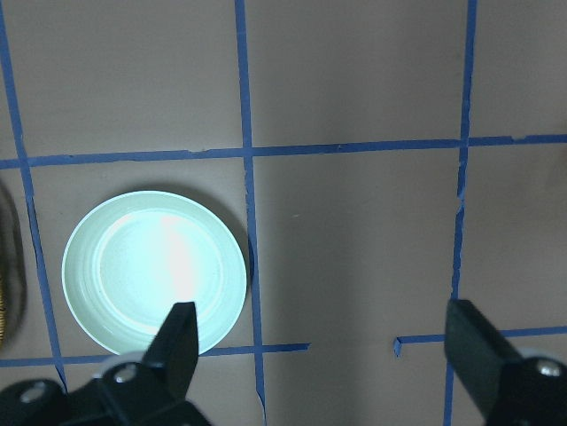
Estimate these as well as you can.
Operator: Next, the distance between pixel (554, 238) and pixel (383, 67). In inches, please.
Robot: 11.4 inches.
Operator: Camera distance of pixel (238, 67) in inches?
Robot: 17.2 inches.
Operator: How far from the camera would you say pixel (404, 364) is in inches?
Robot: 20.4 inches.
Operator: How much distance separates the camera from pixel (282, 165) in inches?
Robot: 18.1 inches.
Operator: What's the depth of pixel (510, 50) in this frame in inches?
Robot: 17.5 inches.
Operator: how far away is pixel (383, 67) from the camera in this shot
In inches, please.
Robot: 17.4 inches.
